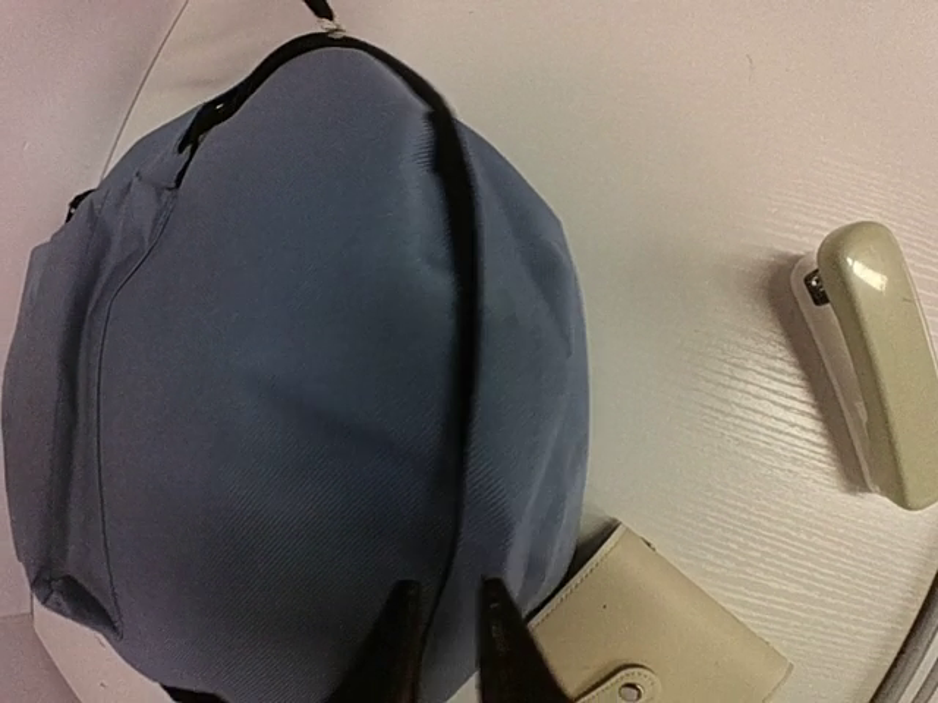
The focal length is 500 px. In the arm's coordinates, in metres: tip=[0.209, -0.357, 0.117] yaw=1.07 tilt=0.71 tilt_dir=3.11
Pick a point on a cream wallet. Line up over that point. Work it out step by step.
Cream wallet: at (630, 633)
Going straight down, the gripper lands at: (466, 587)
Error right in the image ≈ 0.032 m
Error up in the image ≈ -0.052 m
Image right, in the arm's axes = (cos(yaw), sin(yaw)) = (cos(1.07), sin(1.07)) = (0.480, 0.877)
Image up, in the arm's axes = (-sin(yaw), cos(yaw)) = (-0.877, 0.480)
Move = error right · image right + error up · image up = 0.032 · (0.480, 0.877) + (-0.052) · (-0.877, 0.480) = (0.061, 0.003) m
Goal = tip + move = (0.209, -0.357) + (0.061, 0.003) = (0.270, -0.354) m
Distance to move = √(0.061² + 0.003²) = 0.061 m
Lined up before moving (within 0.02 m)? 0.061 ≥ 0.02, so no
